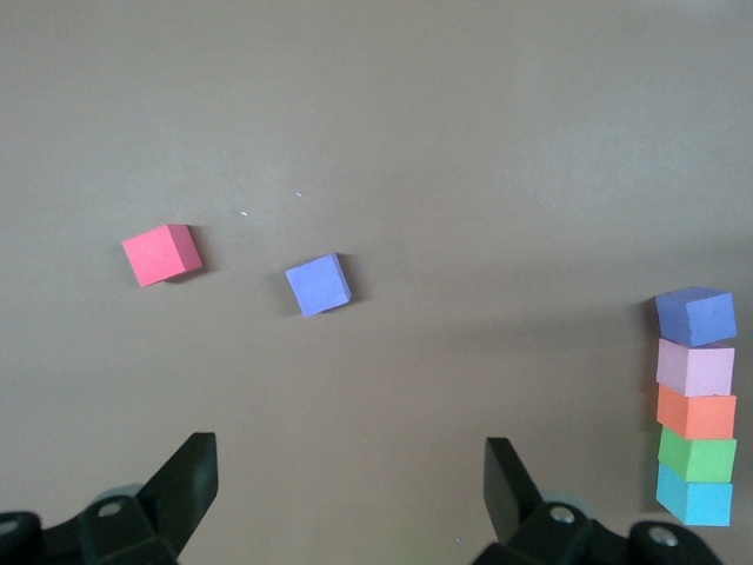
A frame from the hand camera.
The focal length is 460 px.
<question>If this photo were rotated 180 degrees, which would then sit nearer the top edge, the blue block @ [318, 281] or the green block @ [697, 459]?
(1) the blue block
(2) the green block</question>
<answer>2</answer>
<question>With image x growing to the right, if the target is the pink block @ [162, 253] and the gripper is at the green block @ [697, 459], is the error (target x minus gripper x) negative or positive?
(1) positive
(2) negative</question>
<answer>2</answer>
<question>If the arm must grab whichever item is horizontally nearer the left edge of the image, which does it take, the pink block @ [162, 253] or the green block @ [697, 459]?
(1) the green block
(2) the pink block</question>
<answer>2</answer>
